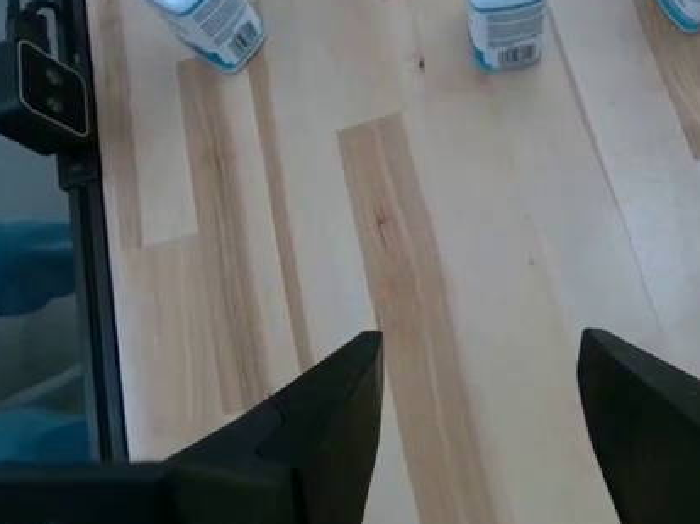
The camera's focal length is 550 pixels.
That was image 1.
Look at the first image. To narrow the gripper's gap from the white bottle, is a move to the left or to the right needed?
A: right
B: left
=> A
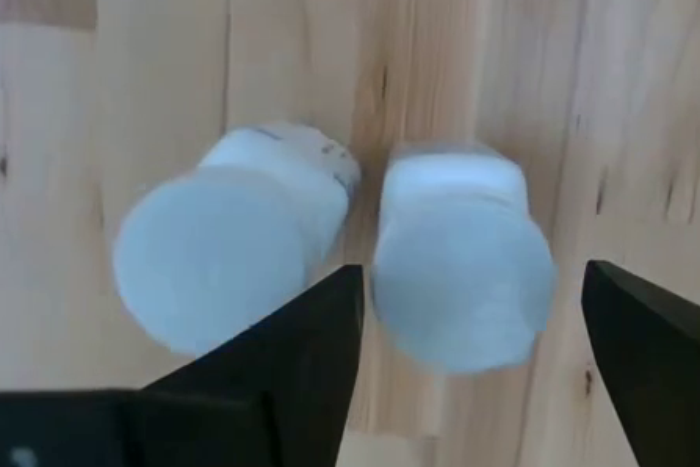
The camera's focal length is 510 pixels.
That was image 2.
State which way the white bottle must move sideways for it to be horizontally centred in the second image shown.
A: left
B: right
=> A
